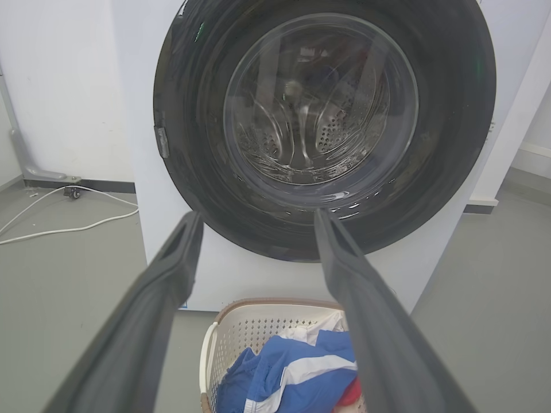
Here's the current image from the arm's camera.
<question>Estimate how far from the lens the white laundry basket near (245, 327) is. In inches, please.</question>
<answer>22.2in</answer>
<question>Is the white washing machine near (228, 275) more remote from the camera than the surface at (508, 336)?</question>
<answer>no</answer>
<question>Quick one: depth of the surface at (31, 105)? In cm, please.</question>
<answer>95.1cm</answer>
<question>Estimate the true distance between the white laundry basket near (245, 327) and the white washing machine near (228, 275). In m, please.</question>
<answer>0.108m</answer>
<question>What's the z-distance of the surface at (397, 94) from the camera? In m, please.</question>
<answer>0.431m</answer>
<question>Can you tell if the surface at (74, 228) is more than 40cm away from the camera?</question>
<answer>yes</answer>
